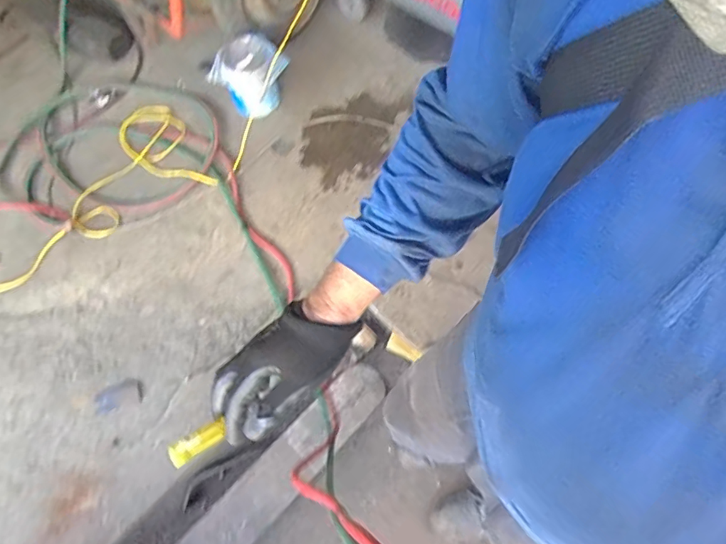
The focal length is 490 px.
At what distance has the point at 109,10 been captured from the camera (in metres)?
2.022

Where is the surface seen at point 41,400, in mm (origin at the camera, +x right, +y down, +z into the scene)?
(-858, 343, 1318)

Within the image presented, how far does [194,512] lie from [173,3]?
1.647 meters

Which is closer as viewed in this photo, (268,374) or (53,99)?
(268,374)

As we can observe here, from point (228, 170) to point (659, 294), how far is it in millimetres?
1601

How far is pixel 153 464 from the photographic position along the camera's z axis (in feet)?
4.073

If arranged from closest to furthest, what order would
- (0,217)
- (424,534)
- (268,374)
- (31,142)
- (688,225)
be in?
(688,225) < (268,374) < (424,534) < (0,217) < (31,142)

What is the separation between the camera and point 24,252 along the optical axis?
1.546 metres

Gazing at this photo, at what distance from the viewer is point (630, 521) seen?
298mm

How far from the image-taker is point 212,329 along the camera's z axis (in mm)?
1399

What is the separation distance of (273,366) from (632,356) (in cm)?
31.8

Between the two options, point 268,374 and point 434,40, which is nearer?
point 268,374

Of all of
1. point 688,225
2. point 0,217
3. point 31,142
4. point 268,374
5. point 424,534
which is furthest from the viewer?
point 31,142

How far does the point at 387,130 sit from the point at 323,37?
49.9 centimetres

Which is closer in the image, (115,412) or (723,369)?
(723,369)

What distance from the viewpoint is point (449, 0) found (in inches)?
63.11

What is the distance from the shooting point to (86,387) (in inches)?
52.10

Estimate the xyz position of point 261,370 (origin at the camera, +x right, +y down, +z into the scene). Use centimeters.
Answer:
(-9.8, 9.4, 47.4)

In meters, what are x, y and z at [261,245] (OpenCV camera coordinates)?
(-0.310, -0.082, 1.513)

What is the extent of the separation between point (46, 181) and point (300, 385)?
1.593 metres

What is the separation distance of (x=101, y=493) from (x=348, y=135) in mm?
1293

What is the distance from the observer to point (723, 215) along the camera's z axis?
0.186 meters

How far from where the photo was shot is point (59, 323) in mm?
1425
